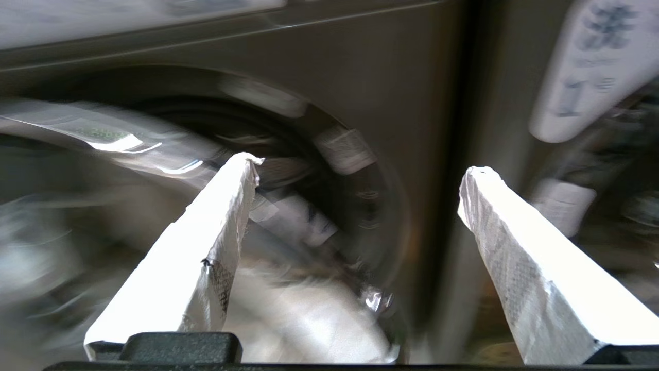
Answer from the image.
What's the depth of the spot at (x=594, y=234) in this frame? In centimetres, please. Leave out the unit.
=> 55.0
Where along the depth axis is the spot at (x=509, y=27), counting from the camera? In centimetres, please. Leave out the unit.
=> 31.4
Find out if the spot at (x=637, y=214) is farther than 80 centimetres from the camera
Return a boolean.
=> false
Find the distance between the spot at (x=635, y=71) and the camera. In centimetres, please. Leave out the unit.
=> 34.7
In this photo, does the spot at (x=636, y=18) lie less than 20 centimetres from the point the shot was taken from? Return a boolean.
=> false
